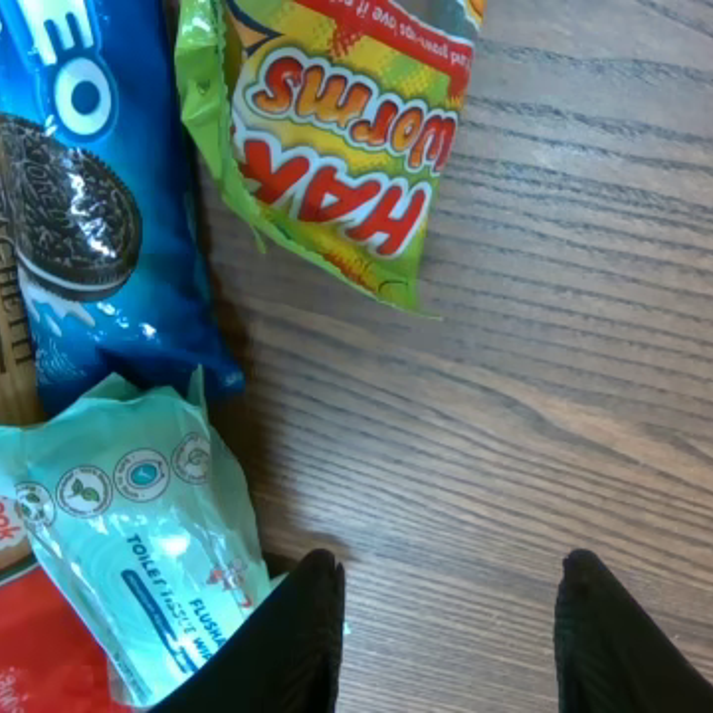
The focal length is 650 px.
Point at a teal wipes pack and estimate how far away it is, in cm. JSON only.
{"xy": [119, 476], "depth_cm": 17.3}
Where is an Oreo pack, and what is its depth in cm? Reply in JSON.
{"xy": [72, 56], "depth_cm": 15.0}
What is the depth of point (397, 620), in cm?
25.3
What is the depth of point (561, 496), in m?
0.240
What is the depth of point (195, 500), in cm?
17.8
